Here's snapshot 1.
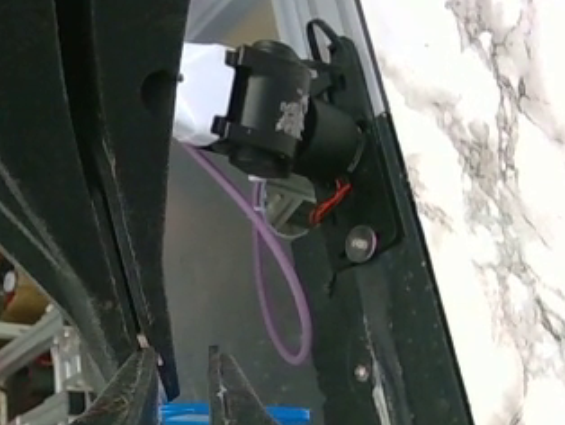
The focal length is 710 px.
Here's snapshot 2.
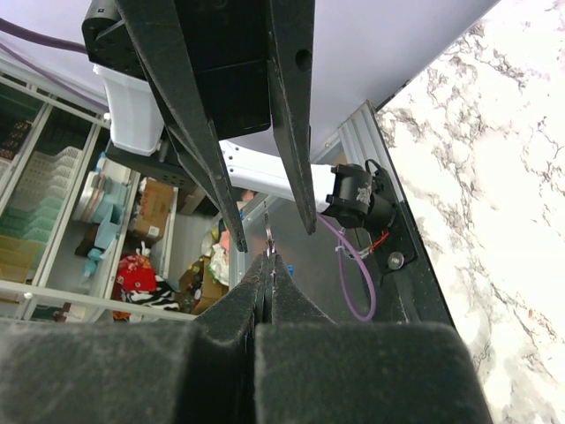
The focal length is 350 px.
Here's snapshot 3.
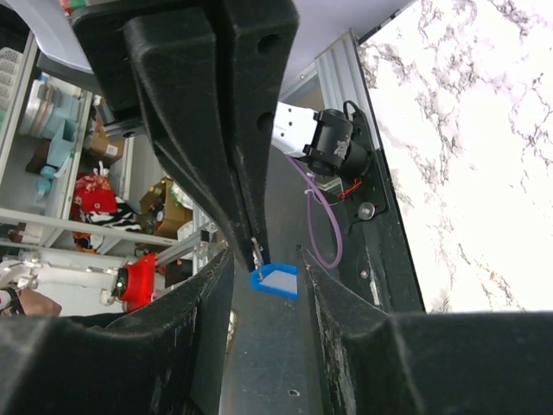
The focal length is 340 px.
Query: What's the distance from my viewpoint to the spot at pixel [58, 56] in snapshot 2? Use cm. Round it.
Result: That's 62 centimeters.
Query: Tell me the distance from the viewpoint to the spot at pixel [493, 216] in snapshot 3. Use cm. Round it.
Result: I'd estimate 42 centimeters.
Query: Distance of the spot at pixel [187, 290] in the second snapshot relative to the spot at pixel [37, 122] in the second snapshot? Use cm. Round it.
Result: Around 147 centimeters, point to point.
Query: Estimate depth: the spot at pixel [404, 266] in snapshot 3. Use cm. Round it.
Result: Maybe 49 centimeters.
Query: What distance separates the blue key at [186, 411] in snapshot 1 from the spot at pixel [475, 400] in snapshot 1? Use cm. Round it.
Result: Roughly 36 centimeters in a straight line.
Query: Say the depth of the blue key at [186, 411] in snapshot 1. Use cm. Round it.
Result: I'd say 16 centimeters.
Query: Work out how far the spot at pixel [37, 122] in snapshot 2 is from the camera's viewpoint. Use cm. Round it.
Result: I'd say 223 centimeters.
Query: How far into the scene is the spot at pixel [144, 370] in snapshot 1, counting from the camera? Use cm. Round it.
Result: It's roughly 12 centimeters from the lens.
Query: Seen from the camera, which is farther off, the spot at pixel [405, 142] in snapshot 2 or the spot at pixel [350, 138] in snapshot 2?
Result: The spot at pixel [350, 138] in snapshot 2 is the farther one.
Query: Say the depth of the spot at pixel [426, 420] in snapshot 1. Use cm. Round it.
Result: Approximately 50 centimeters.
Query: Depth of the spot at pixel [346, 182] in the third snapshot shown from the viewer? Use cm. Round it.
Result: Approximately 59 centimeters.
